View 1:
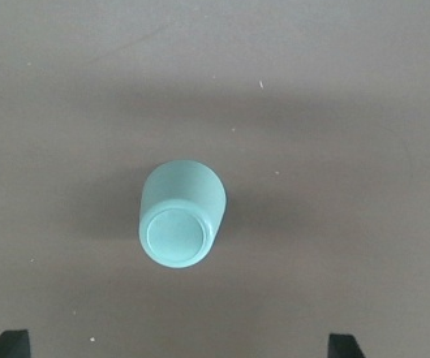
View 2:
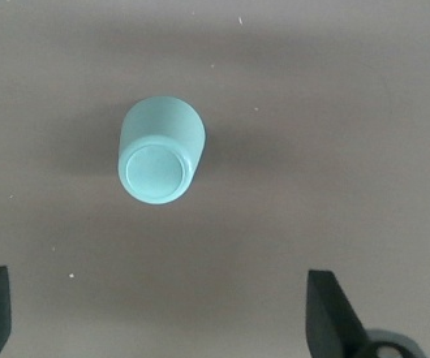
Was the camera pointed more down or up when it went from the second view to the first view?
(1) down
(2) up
2
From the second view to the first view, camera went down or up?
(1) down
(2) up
2
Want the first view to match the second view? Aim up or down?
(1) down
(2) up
1
